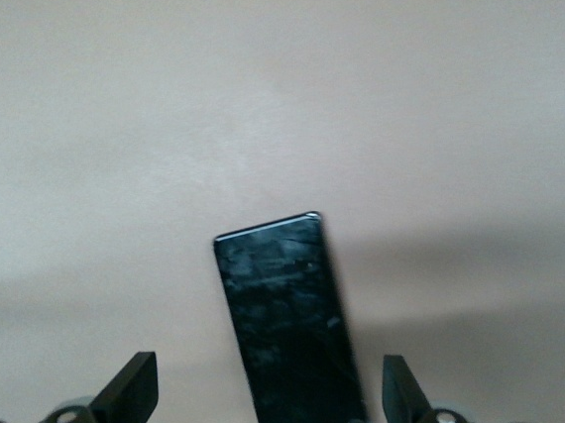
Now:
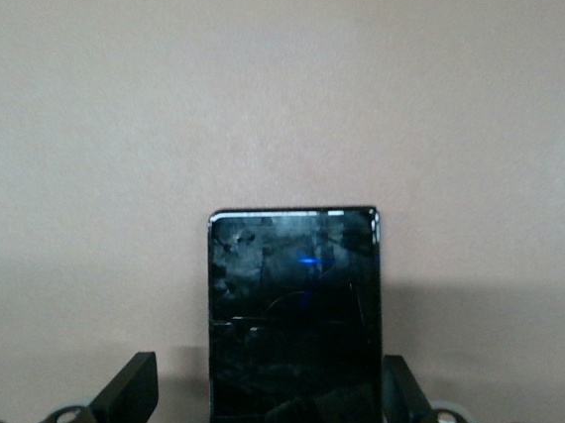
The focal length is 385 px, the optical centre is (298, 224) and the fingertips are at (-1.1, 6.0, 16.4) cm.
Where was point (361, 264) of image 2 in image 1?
[313, 250]
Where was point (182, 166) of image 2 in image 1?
[187, 211]
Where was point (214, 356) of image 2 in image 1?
[237, 331]
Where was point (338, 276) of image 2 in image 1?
[301, 262]
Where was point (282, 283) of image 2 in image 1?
[268, 274]
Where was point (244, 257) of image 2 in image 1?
[239, 262]
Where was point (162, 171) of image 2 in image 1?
[175, 218]
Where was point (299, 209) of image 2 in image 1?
[267, 224]
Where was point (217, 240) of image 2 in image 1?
[220, 255]
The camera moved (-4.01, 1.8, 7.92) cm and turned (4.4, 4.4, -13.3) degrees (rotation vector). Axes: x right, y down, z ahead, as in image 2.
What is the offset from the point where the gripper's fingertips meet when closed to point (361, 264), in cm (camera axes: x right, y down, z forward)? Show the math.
In image 1: (313, 250)
Lens distortion: small
Without the rotation = (313, 250) rotated by (-4.4, -4.4, 13.3) degrees = (274, 279)
Parallax in x = 274 - 361 = -87 px
Pixels from centre = 274 - 298 = -24 px
Depth = (focal length × move right - pixels from centre × move ahead) / parallax = (385 × (-4.01) - (-24) × 7.92) / (-87) = (-1543.85 - (-190.08)) / (-87) = -1353.77 / (-87) = 15.6 cm
Right of the camera = (x - centre x) × depth / focal length = (361 - 298) × 15.6 / 385 = 2.6 cm
Down from the camera = (y - centre y) × depth / focal length = (264 - 224) × 15.6 / 385 = 1.6 cm
Offset = (right, down, depth) - fingertips = (2.6, 1.6, 15.6) - (-1.1, 6.0, 16.4) = (3.7, -4.4, -0.8) cm
Is that point where the fingertips would close? no
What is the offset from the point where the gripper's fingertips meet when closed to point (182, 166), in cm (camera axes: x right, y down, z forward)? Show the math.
In image 1: (187, 211)
Lens distortion: small
Without the rotation = (187, 211) rotated by (-4.4, -4.4, 13.3) degrees = (157, 211)
Parallax in y = 211 - 166 = 45 px
Pixels from centre = 211 - 224 = -13 px
Depth = (focal length × move down - pixels from centre × move ahead) / parallax = (385 × 1.8 - (-13) × 7.92) / 45 = (693 - (-102.96)) / 45 = 795.96 / 45 = 17.7 cm
Right of the camera = (x - centre x) × depth / focal length = (182 - 298) × 17.7 / 385 = -5.3 cm
Down from the camera = (y - centre y) × depth / focal length = (166 - 224) × 17.7 / 385 = -2.7 cm
Offset = (right, down, depth) - fingertips = (-5.3, -2.7, 17.7) - (-1.1, 6.0, 16.4) = (-4.2, -8.7, 1.3) cm
Is that point where the fingertips would close? no
